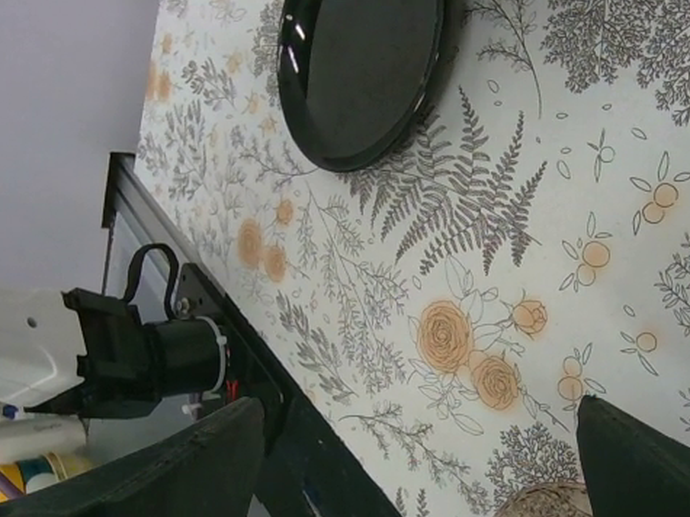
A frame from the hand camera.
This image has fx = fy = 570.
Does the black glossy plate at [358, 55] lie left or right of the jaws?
Left
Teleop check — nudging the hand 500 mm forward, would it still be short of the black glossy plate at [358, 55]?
Nope
